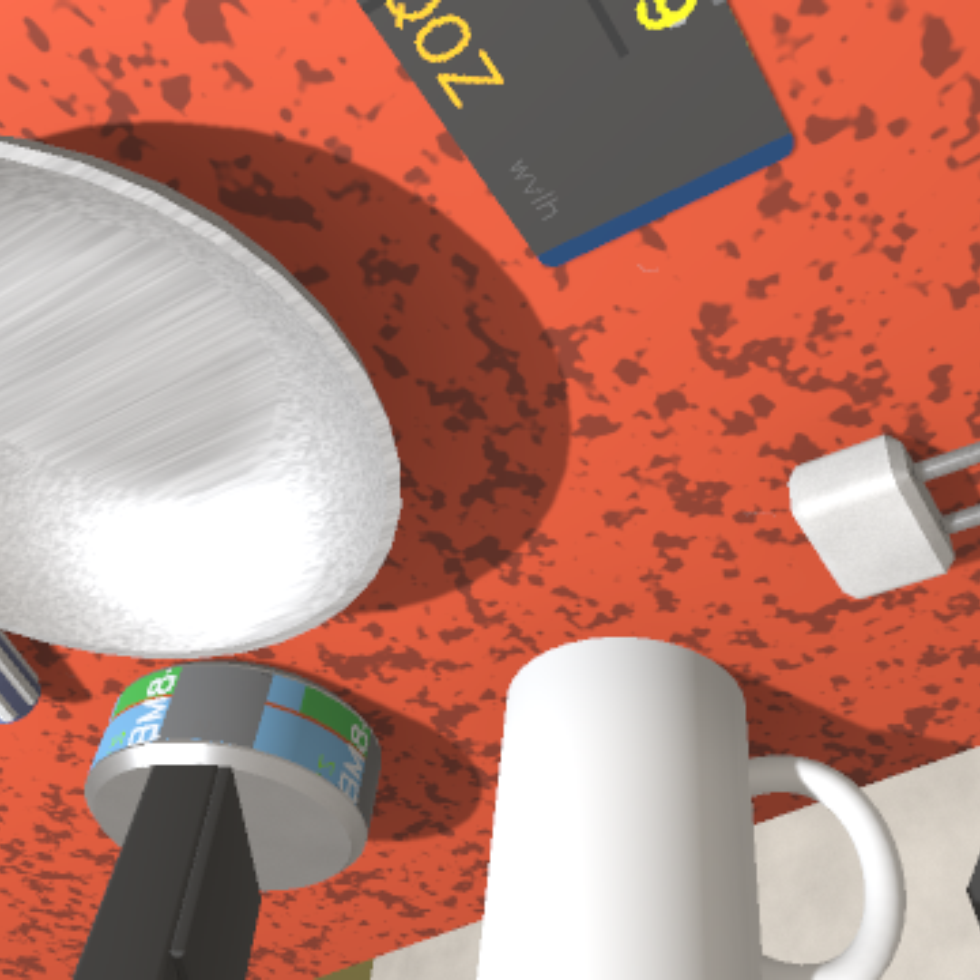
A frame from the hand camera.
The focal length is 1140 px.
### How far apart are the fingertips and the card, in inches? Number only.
5.5

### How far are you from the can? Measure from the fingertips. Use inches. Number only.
8.8

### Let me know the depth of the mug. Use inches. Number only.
10.8

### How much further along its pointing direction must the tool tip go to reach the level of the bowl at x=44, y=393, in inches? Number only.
6.2

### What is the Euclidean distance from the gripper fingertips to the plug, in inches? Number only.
6.2

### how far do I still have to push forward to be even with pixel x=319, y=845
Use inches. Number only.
5.8

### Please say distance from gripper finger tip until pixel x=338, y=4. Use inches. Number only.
5.9

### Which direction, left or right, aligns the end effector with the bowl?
left

